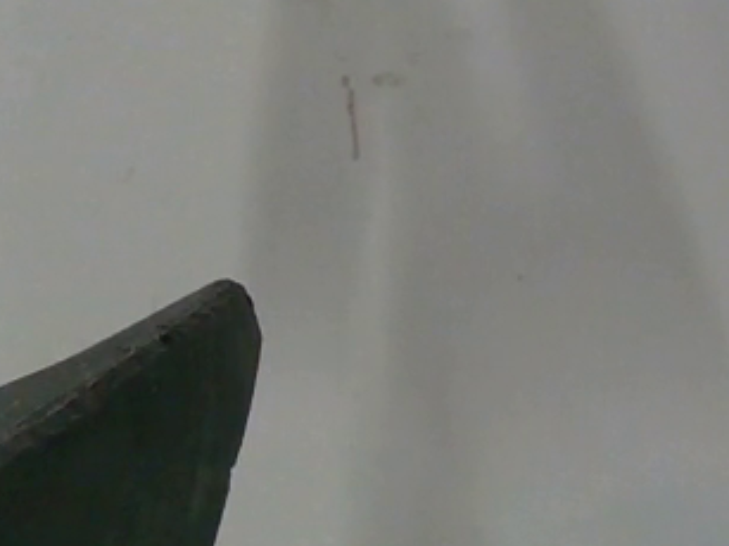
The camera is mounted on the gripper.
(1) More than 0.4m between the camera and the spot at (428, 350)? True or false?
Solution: false
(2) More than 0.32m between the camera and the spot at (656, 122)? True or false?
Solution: false
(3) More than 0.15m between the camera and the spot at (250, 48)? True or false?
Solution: true
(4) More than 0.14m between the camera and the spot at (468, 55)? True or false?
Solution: true
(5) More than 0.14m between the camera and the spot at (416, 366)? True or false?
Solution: true
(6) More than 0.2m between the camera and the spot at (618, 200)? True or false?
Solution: true
